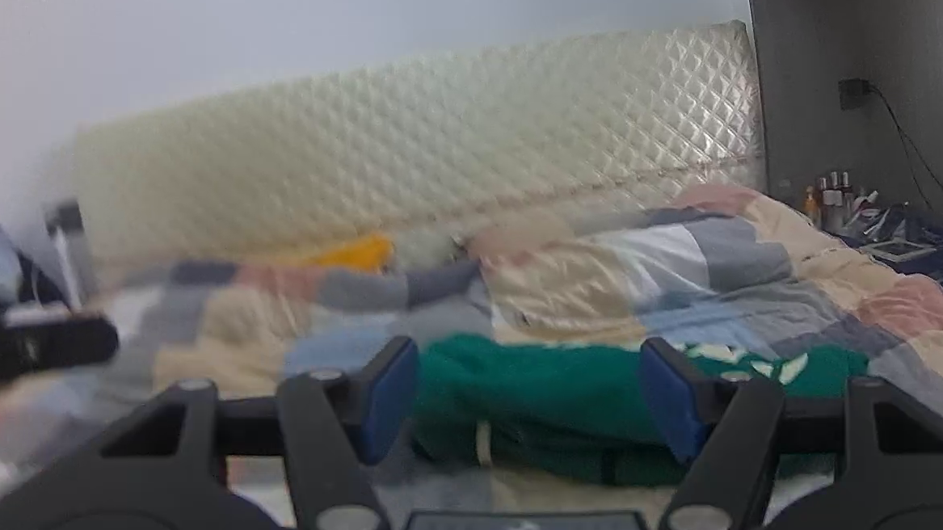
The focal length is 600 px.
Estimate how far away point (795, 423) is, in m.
0.08
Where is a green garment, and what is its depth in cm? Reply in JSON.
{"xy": [554, 407], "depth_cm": 53.4}
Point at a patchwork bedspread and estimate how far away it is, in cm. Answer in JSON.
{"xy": [725, 265], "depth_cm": 100.5}
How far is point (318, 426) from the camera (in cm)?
7.6
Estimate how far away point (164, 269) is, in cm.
113.5
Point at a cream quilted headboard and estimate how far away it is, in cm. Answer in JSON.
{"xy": [599, 119], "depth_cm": 144.8}
